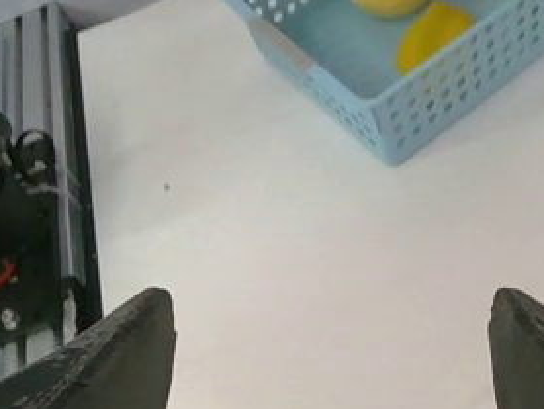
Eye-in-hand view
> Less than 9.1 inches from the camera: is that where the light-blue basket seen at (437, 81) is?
No.
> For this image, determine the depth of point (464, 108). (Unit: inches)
22.6
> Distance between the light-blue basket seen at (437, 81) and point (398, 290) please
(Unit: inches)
5.9
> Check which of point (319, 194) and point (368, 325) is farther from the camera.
point (319, 194)
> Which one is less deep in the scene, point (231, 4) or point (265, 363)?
point (265, 363)
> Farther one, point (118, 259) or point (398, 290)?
point (118, 259)
